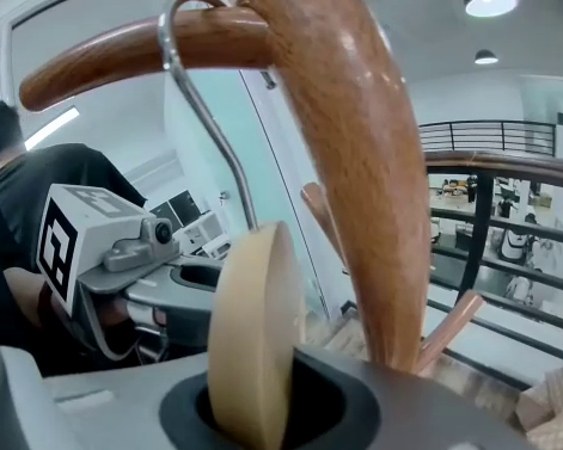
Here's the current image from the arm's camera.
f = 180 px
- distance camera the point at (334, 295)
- It's roughly 116.0 cm from the lens.
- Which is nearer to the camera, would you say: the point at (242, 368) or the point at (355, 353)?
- It's the point at (242, 368).
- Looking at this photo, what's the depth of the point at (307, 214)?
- Its depth is about 94.1 cm.
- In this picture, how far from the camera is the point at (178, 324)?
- Roughly 9.6 cm from the viewpoint.
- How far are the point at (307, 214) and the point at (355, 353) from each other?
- Somewhere around 91.5 cm.
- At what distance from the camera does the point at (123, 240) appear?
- Close to 12.0 cm.
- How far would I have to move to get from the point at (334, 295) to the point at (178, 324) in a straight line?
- Approximately 122.3 cm.
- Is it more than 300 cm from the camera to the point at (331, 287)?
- nope
